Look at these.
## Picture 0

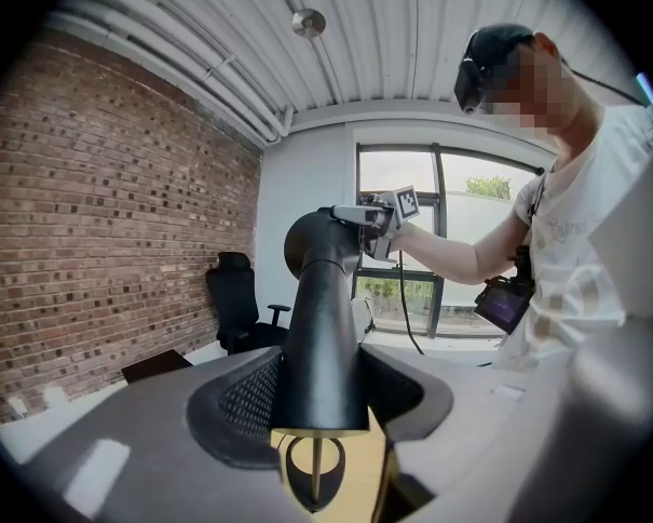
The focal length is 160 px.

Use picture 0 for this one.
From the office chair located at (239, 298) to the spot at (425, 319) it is 1.95 m.
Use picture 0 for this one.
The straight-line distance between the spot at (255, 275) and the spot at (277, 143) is 1.72 m.
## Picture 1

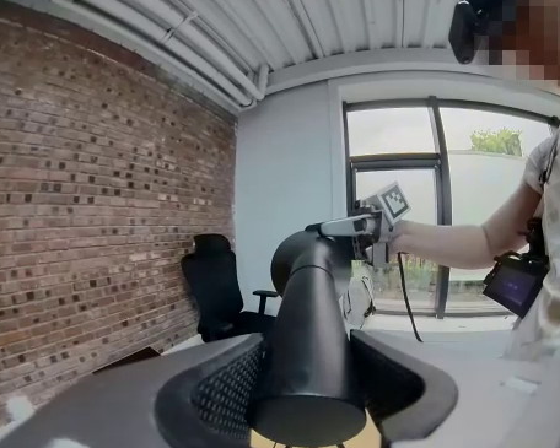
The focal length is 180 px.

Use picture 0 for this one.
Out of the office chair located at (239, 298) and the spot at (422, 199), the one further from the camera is the spot at (422, 199).
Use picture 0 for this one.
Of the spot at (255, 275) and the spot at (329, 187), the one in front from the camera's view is the spot at (329, 187).
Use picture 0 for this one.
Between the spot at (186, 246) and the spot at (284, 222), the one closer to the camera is the spot at (186, 246).
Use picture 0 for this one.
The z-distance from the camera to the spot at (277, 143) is 1.78 m.
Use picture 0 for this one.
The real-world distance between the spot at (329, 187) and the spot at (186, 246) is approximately 1.42 m.
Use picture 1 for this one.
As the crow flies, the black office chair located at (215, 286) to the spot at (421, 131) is 2.36 m.
